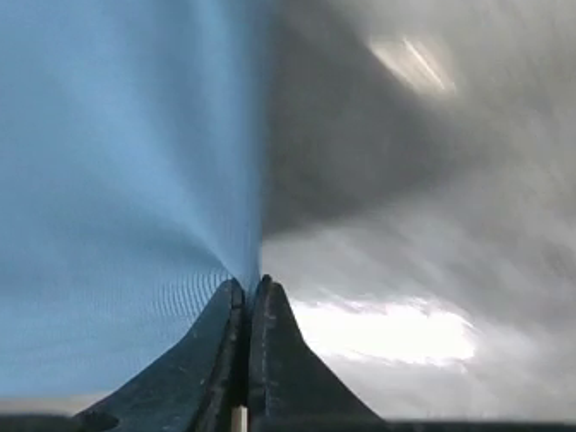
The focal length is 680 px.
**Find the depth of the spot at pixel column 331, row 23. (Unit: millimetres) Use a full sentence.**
The range from the camera to the spot at pixel column 331, row 23 is 255 millimeters.

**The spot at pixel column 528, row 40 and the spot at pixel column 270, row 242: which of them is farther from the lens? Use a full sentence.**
Of the two, the spot at pixel column 528, row 40 and the spot at pixel column 270, row 242, the farther is the spot at pixel column 270, row 242.

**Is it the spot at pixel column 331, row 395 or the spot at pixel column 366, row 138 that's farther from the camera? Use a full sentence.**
Looking at the spot at pixel column 331, row 395 and the spot at pixel column 366, row 138, the one further back is the spot at pixel column 366, row 138.

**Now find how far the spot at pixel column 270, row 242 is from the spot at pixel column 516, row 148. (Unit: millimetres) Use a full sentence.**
The distance separating the spot at pixel column 516, row 148 and the spot at pixel column 270, row 242 is roughly 103 millimeters.

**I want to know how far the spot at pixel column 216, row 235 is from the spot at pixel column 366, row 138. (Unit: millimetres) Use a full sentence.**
Measured in 3D, the distance from the spot at pixel column 216, row 235 to the spot at pixel column 366, row 138 is 69 millimeters.

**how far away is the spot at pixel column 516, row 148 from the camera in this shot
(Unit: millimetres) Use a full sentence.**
In this image, the depth of the spot at pixel column 516, row 148 is roughly 234 millimeters.

